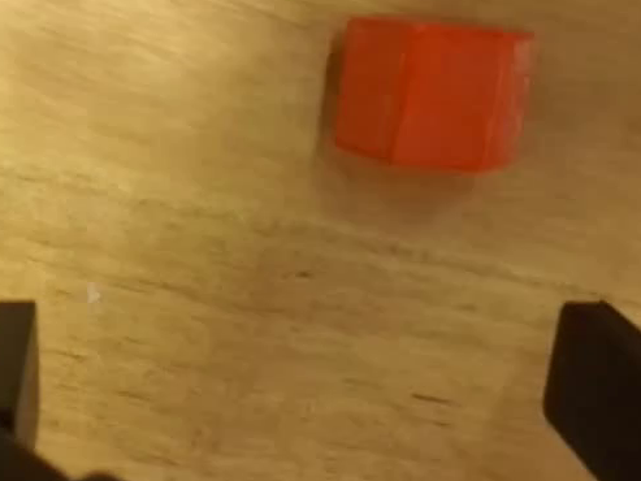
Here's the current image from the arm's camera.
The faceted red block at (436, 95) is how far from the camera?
7.9 inches

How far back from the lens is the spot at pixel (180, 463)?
10.1 inches

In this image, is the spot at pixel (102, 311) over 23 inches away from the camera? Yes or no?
No

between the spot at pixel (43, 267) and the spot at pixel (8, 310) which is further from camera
The spot at pixel (43, 267)

